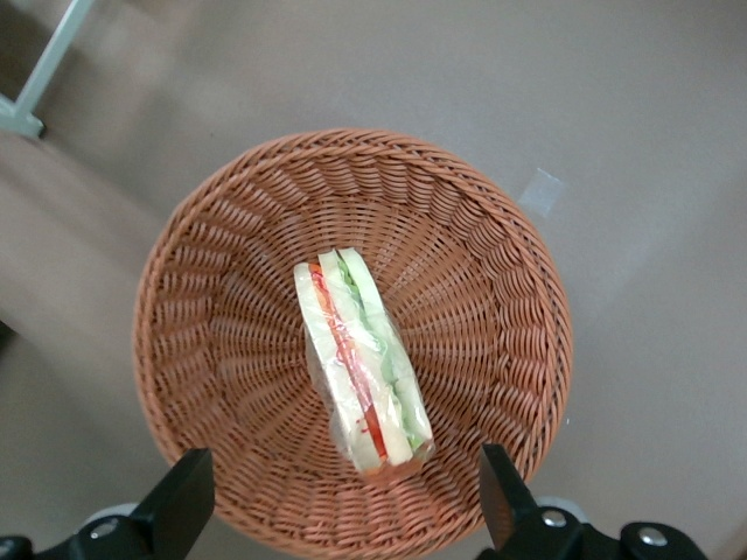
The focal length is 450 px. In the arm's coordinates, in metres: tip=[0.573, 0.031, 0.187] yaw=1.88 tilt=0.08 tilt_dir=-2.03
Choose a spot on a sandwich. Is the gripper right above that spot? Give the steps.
Sandwich: at (358, 362)
Where the gripper would land: (364, 360)
Error right in the image ≈ -0.003 m
Error up in the image ≈ -0.001 m
Image right, in the arm's axes = (cos(yaw), sin(yaw)) = (cos(1.88), sin(1.88)) = (-0.304, 0.953)
Image up, in the arm's axes = (-sin(yaw), cos(yaw)) = (-0.953, -0.304)
Move = error right × image right + error up × image up = -0.003 × (-0.304, 0.953) + (-0.001) × (-0.953, -0.304) = (0.002, -0.003) m
Goal = tip + move = (0.573, 0.031) + (0.002, -0.003) = (0.575, 0.028) m
Length of the move = √(0.002² + (-0.003)²) = 0.004 m
Lined up (within 0.02 m)? 0.004 < 0.02, so yes
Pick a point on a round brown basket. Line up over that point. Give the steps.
Round brown basket: at (251, 350)
Where the gripper would land: (364, 360)
Error right in the image ≈ -0.093 m
Error up in the image ≈ -0.015 m (measured in the arm's xy plane; from this camera angle, the point appears above the landing spot)
Image right, in the arm's axes = (cos(yaw), sin(yaw)) = (cos(1.88), sin(1.88)) = (-0.304, 0.953)
Image up, in the arm's axes = (-sin(yaw), cos(yaw)) = (-0.953, -0.304)
Move = error right × image right + error up × image up = -0.093 × (-0.304, 0.953) + (-0.015) × (-0.953, -0.304) = (0.043, -0.084) m
Goal = tip + move = (0.573, 0.031) + (0.043, -0.084) = (0.616, -0.053) m
Length of the move = √(0.043² + (-0.084)²) = 0.094 m
Lined up before moving (within 0.02 m)? 0.094 ≥ 0.02, so no
